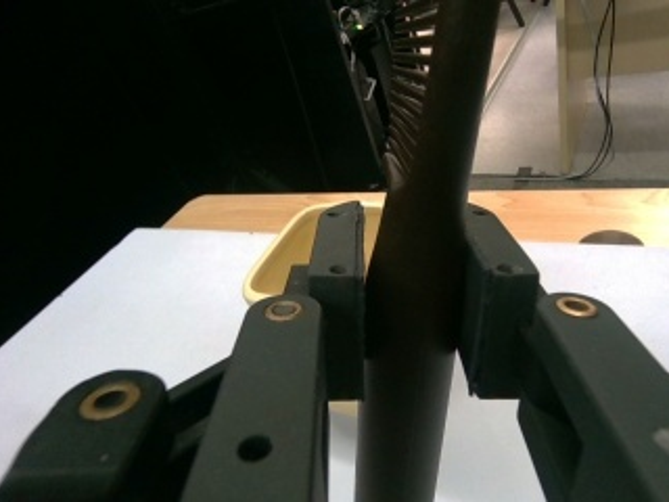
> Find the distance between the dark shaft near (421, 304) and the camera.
around 0.3 feet
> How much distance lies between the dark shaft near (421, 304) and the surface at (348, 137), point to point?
around 4.8 feet
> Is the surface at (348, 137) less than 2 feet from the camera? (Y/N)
N
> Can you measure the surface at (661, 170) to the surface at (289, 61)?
around 3.9 feet
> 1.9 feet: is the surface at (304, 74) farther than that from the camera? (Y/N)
Y
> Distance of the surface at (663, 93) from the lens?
around 5.5 feet
